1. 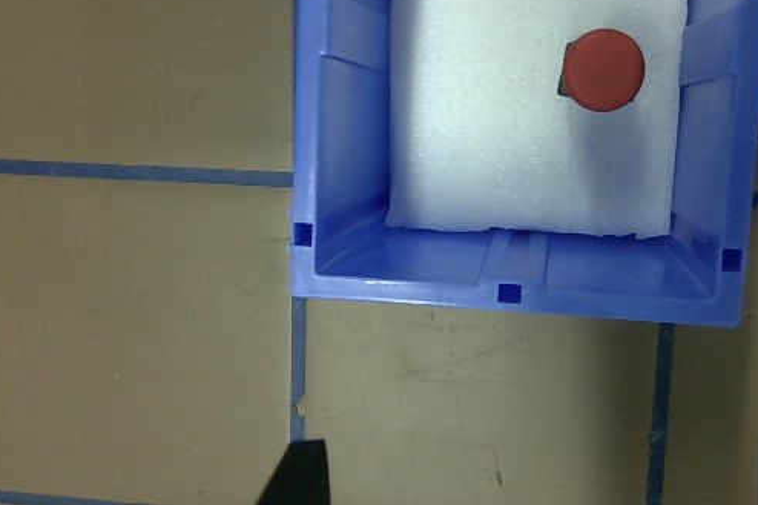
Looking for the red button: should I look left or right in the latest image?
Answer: right
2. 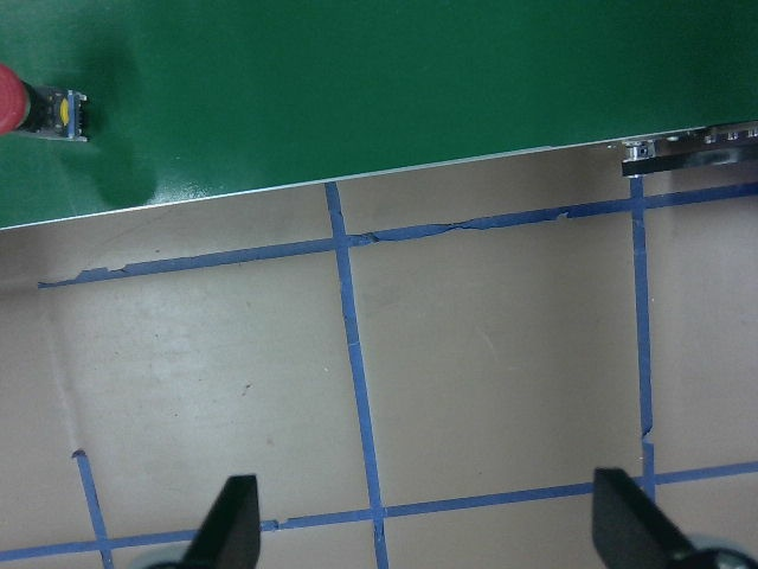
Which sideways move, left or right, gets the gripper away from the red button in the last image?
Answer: right
